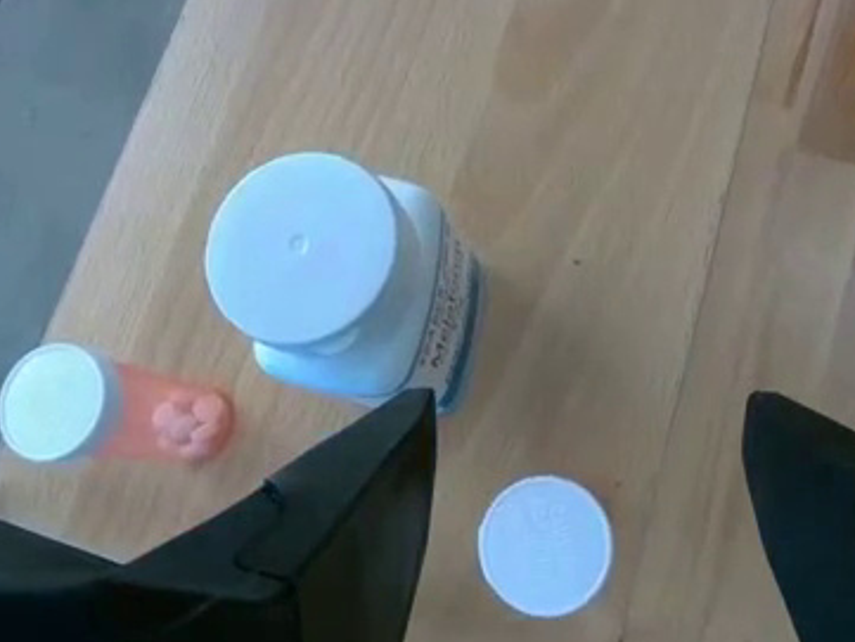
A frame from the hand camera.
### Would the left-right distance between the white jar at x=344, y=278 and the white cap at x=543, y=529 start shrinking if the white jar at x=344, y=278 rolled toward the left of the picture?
no

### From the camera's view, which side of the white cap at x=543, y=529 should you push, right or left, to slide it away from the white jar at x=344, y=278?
left

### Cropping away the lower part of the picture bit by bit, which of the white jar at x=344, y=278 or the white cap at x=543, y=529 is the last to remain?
the white jar

